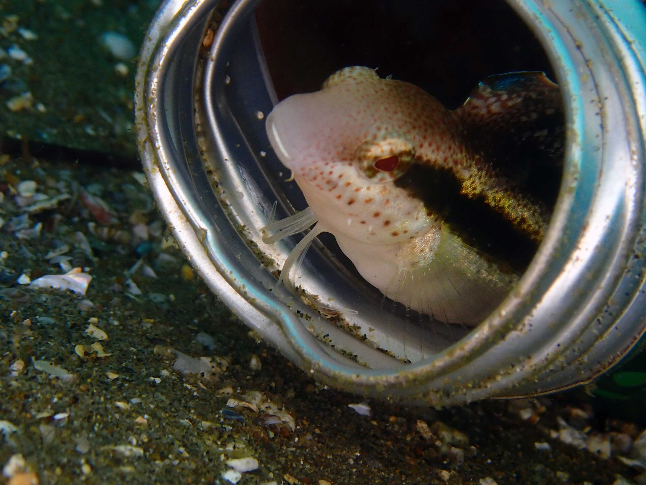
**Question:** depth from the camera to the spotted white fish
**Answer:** 0.051 m.

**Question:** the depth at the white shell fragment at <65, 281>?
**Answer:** 0.057 m.

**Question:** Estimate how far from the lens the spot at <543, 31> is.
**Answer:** 0.038 m.

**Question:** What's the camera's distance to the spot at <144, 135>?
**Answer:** 0.051 m.

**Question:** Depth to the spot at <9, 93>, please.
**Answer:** 0.076 m.

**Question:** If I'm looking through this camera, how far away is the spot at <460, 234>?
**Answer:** 0.055 m.

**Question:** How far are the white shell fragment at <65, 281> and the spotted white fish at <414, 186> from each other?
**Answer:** 0.034 m.

